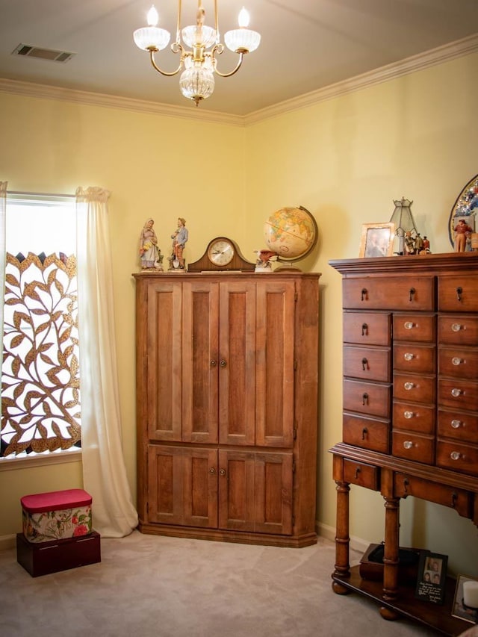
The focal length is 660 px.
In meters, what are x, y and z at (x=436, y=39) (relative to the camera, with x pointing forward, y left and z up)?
(3.29, -0.98, 1.38)

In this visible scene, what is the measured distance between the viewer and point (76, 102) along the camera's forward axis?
4184 millimetres

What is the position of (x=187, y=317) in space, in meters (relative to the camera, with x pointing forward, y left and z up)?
(4.13, 0.32, 0.00)

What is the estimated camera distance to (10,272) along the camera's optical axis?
4055mm

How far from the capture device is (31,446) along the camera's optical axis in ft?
13.5

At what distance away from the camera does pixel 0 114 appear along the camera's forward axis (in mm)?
3963

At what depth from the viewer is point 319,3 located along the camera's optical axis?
9.41 ft

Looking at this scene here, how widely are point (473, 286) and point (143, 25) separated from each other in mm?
1951

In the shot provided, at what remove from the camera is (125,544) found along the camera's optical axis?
13.2 ft

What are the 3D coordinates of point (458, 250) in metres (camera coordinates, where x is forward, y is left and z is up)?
(3.02, -1.00, 0.31)

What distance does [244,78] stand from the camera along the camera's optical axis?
12.8 ft

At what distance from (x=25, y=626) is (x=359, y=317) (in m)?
2.13

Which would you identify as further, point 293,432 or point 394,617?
point 293,432

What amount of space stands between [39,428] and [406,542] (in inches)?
90.6

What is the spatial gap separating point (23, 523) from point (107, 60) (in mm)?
2634

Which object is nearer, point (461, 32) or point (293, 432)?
point (461, 32)

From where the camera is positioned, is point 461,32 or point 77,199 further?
point 77,199

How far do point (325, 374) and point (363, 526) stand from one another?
0.95m

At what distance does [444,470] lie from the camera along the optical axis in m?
2.86

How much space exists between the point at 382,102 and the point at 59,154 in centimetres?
200

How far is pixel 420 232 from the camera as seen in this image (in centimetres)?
358
